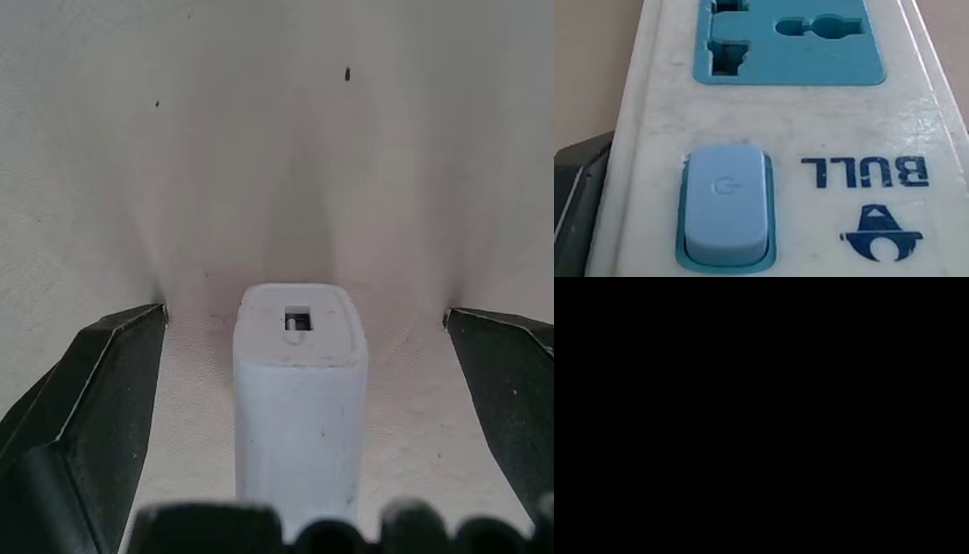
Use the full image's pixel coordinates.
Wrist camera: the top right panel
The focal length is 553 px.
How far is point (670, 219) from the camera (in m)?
0.073
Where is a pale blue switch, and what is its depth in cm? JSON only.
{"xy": [727, 206], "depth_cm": 7.1}
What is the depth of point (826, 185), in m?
0.077
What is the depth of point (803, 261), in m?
0.069
